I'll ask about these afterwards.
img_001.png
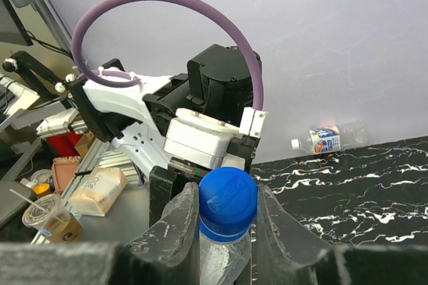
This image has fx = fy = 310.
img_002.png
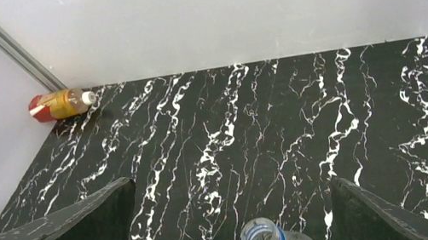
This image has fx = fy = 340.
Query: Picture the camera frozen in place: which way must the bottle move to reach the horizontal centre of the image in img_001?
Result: Left.
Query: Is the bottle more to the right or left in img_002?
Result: Left.
